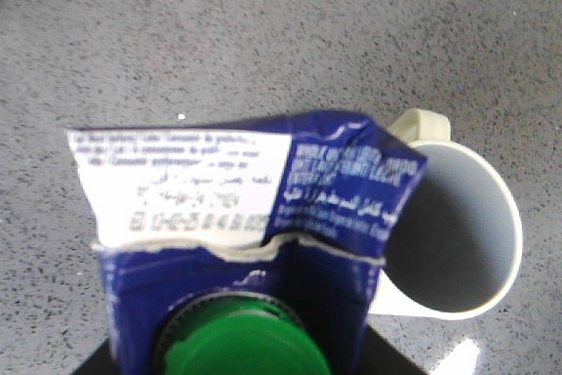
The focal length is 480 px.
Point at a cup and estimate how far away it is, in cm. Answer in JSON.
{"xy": [455, 248], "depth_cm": 26.2}
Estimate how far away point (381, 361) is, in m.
0.085
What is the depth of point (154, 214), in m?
0.076
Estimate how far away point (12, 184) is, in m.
0.282
